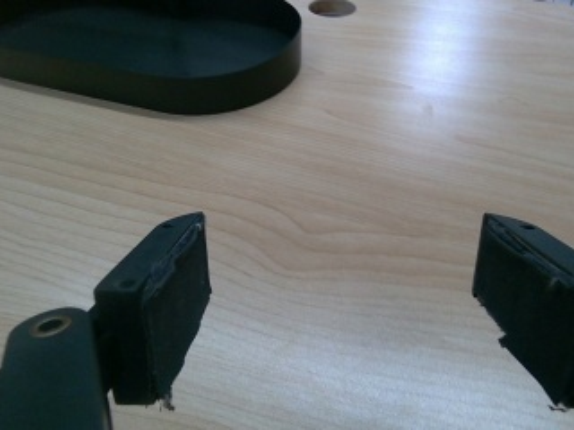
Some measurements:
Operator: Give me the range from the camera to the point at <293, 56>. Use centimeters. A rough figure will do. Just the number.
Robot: 29
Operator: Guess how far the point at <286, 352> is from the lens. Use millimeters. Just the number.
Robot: 166
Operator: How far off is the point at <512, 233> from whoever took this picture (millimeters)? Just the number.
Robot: 82
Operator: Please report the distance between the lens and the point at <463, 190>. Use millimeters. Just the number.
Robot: 223
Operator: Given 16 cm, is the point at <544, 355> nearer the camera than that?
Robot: Yes
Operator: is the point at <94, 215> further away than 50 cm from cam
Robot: No
